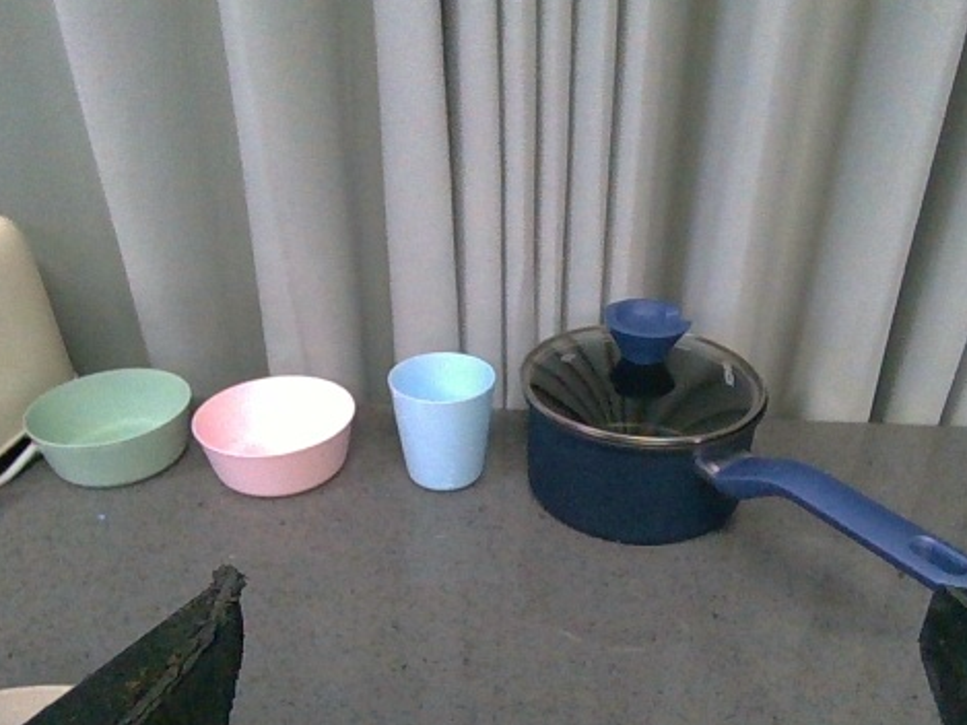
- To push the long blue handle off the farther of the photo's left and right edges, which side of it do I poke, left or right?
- Right.
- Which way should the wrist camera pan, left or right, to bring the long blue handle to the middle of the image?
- Right.
